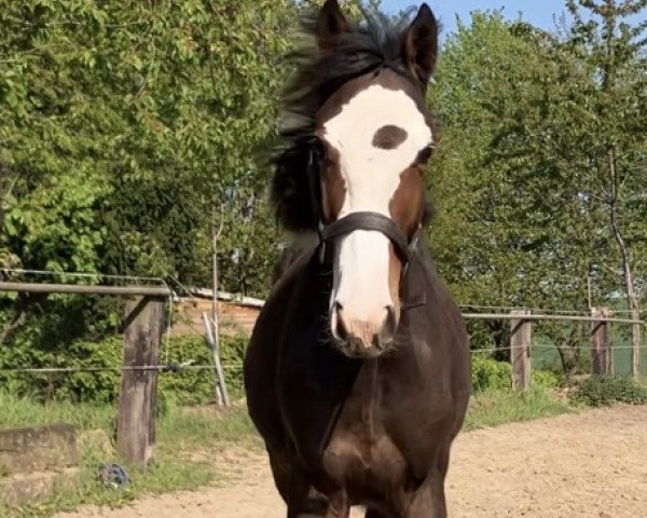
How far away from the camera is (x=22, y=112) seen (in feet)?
21.4

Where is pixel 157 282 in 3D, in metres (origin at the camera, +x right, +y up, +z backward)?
(-2.08, -0.29, -11.31)

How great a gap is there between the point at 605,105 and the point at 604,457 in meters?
9.45

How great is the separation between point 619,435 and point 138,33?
6.39 m

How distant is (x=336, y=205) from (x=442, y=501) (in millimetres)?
1177

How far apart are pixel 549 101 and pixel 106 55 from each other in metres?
11.6

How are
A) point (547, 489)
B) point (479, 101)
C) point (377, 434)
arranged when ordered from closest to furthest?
point (377, 434) → point (547, 489) → point (479, 101)

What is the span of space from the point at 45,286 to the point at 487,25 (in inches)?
1137

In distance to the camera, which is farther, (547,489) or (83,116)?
(83,116)

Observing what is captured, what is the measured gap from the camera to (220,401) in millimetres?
10180

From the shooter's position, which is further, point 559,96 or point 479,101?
point 479,101

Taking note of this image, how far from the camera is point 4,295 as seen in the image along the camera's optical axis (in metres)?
9.45

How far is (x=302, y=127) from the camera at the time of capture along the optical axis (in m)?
3.14

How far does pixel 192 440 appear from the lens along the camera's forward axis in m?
7.46

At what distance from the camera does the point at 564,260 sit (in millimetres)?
19859

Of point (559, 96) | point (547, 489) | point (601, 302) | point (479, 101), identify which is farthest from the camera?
point (479, 101)

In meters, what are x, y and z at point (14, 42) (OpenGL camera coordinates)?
(-2.33, 1.63, -6.77)

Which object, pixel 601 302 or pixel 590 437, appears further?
pixel 601 302

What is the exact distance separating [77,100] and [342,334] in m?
5.93

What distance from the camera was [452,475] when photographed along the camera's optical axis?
7.18m

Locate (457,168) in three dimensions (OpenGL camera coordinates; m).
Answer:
(2.77, 1.85, -18.53)

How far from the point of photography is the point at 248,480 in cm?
666

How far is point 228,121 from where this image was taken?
25.8ft
